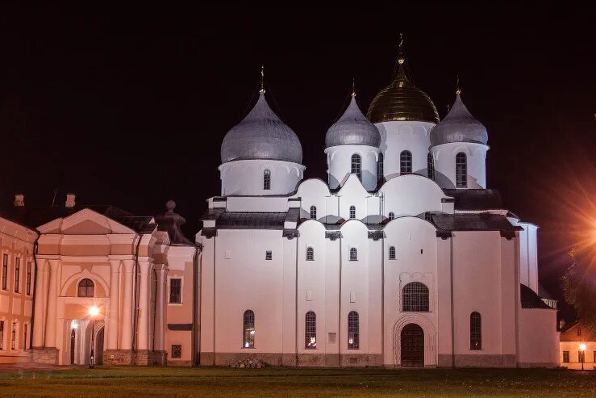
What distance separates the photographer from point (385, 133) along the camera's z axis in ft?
240

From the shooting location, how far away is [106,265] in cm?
6007

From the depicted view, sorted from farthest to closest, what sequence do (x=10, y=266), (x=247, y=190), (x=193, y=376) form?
(x=247, y=190)
(x=10, y=266)
(x=193, y=376)

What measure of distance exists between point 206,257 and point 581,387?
36.2 m

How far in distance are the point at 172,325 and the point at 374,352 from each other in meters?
13.0

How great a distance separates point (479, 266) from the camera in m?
65.1

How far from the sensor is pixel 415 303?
65.2 meters

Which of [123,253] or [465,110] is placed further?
[465,110]

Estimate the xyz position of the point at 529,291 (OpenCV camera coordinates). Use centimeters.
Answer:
(1545, 619, 6777)

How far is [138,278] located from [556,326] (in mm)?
27743

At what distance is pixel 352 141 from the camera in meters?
70.5

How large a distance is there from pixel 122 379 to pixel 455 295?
109ft

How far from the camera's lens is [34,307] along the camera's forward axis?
5996cm

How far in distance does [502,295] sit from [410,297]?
5824 mm

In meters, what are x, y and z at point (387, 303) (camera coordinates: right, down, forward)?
(5.74, 6.67, 65.19)

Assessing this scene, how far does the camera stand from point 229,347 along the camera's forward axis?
65.3 metres

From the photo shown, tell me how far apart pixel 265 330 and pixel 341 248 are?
721 cm

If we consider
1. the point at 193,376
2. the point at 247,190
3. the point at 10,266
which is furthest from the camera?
the point at 247,190

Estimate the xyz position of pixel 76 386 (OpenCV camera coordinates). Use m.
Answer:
(-6.73, 5.67, 30.85)

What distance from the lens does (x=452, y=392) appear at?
101 feet

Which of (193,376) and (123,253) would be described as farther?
(123,253)

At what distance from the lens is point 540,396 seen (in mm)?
28671
